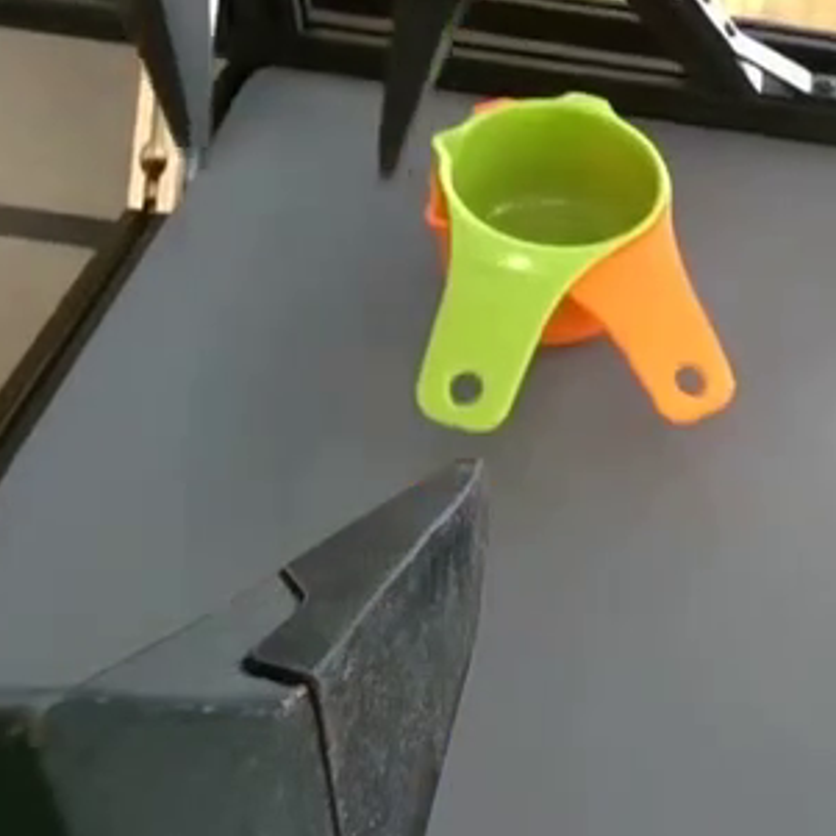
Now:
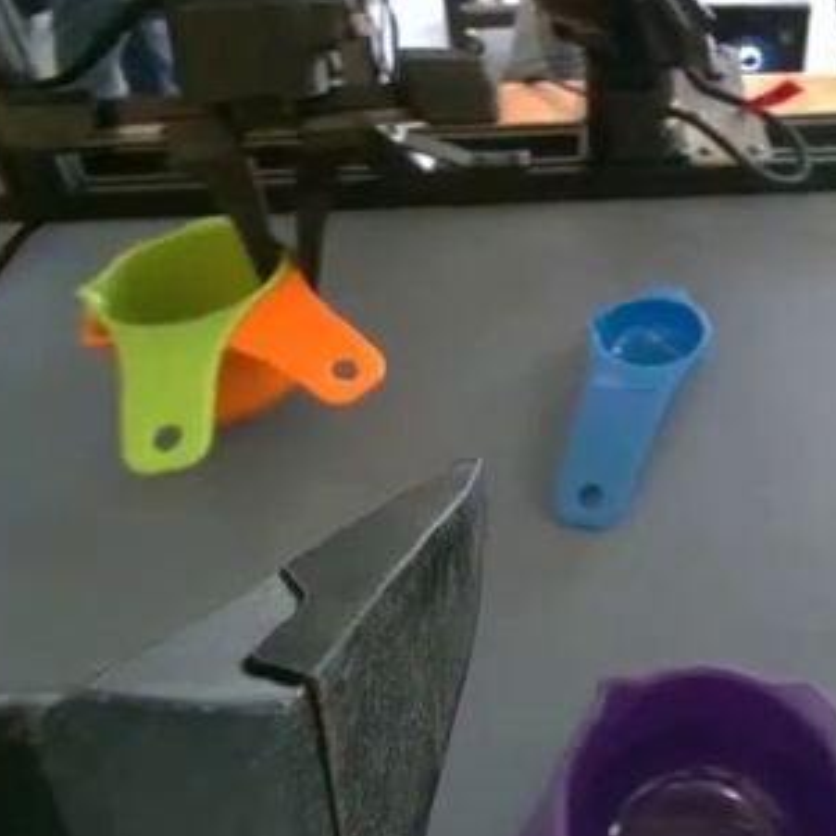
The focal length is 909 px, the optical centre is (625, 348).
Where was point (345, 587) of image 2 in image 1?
on the gripper
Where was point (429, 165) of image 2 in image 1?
[759, 82]
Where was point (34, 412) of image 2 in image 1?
[288, 371]
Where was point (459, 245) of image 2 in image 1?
[796, 203]
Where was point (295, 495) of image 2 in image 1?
[657, 575]
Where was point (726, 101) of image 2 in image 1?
out of view
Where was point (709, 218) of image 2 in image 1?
out of view
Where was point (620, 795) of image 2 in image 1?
out of view
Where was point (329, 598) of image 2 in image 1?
on the gripper
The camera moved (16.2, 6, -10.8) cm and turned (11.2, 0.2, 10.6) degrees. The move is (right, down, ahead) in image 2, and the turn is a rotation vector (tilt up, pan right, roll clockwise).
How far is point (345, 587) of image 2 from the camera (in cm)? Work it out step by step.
In image 1: it moves with the camera, so can't triangulate
Depth by eye: about 7.2 cm
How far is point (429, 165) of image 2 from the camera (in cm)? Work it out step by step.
In image 1: (759, 82)
Lens distortion: small
Without the rotation = (759, 82) rotated by (-11.2, -0.2, -10.6) degrees = (717, 247)
Disparity in x = 717 - 429 = 288 px
Pixels from centre = 717 - 625 = 92 px
Depth = (focal length * move right - pixels from centre * move ahead) / disparity = (909 * 16.2 - 92 * (-10.8)) / 288 = (14725.8 - (-993.6)) / 288 = 15719.4 / 288 = 54.6 cm
